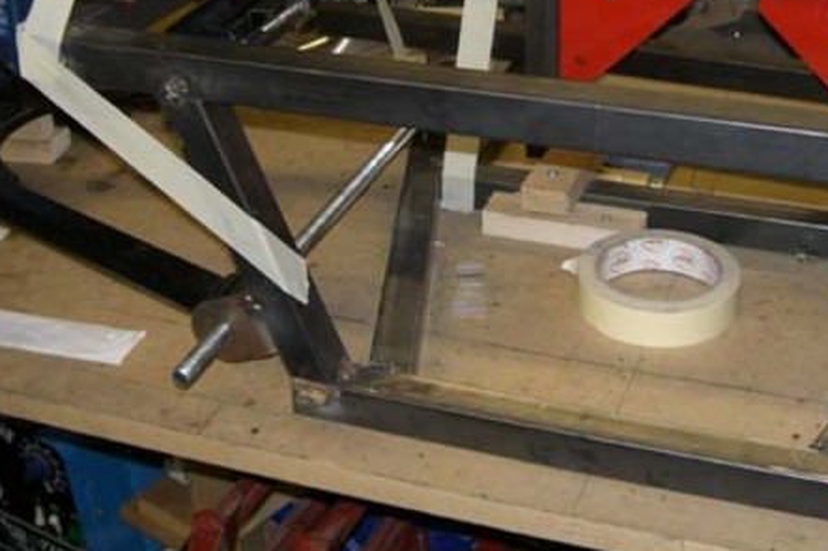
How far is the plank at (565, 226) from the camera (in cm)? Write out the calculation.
Edge pixels: (485, 205), (646, 226)
True span ≈ 11.3 cm
Span in the image = √((646 − 485)² + (226 − 205)²) = 162 px
Focal length ≈ 1310 px
Distance = focal length × true span ÷ span in the image = 1310 × 11.3 ÷ 162 = 91.4 cm
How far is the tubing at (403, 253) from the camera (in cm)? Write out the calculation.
Edge pixels: (431, 132), (391, 372)
True span ≈ 15.9 cm
Span in the image = √((431 − 391)² + (372 − 132)²) = 243 px
Distance = focal length × true span ÷ span in the image = 1310 × 15.9 ÷ 243 = 85.7 cm
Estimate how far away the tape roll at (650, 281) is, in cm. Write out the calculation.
Edge pixels: (561, 267), (740, 267)
True span ≈ 11.2 cm
Span in the image = 740 − 561 = 179 px
Distance = focal length × true span ÷ span in the image = 1310 × 11.2 ÷ 179 = 82.0 cm
